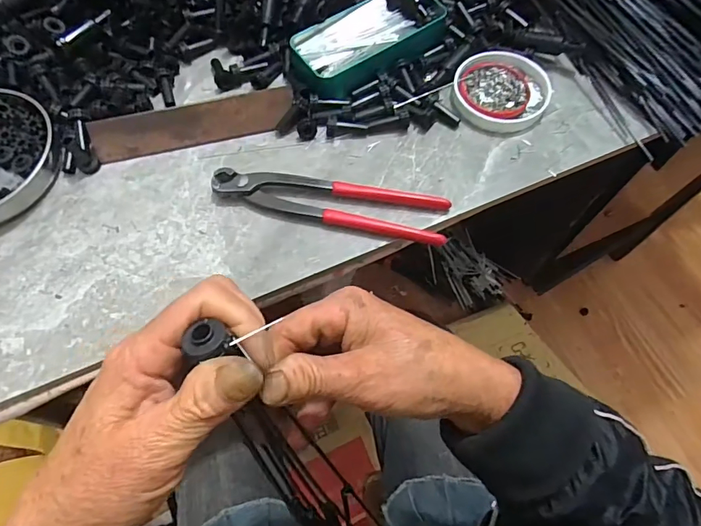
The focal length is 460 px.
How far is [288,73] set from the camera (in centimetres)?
45.7

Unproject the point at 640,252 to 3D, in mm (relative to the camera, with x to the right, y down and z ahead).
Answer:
(885, -31, 1391)

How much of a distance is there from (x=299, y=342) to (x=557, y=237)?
0.82 metres

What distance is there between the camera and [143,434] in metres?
0.18

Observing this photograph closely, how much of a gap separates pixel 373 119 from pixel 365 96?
0.03 meters

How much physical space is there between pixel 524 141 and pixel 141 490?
0.41 meters

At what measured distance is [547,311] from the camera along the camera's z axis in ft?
4.00

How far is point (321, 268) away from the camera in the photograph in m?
0.37

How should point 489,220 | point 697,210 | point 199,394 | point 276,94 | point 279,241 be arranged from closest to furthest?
point 199,394
point 279,241
point 276,94
point 489,220
point 697,210

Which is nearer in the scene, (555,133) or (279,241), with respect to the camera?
(279,241)

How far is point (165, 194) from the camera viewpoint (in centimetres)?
40.5

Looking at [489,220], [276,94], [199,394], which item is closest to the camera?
[199,394]

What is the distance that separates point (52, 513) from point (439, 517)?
372 millimetres

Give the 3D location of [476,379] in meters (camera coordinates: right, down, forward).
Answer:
(0.065, 0.060, 0.235)

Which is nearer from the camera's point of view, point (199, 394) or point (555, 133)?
point (199, 394)

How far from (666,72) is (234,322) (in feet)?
1.55

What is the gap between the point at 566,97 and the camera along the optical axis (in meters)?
0.45

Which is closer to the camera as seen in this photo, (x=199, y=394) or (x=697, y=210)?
(x=199, y=394)

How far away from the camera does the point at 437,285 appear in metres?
1.22

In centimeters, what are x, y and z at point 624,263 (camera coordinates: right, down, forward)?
(82.5, 0.3, 137.7)

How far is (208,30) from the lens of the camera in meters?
0.48

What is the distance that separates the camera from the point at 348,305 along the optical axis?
0.783 ft

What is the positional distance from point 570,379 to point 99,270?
3.617 feet
